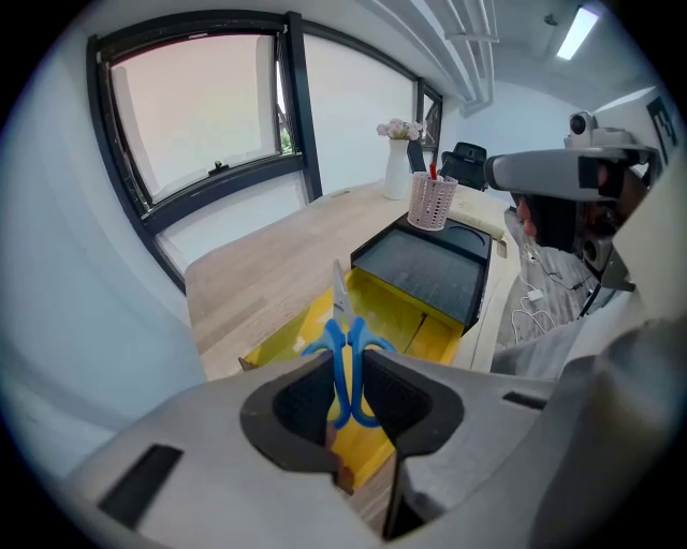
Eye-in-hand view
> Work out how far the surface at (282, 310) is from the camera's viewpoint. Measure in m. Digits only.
0.287
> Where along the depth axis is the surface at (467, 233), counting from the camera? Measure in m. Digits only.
0.295
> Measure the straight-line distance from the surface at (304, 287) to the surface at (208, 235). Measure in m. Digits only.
0.750
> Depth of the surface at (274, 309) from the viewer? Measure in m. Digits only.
0.289
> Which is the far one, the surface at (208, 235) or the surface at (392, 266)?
surface at (208, 235)
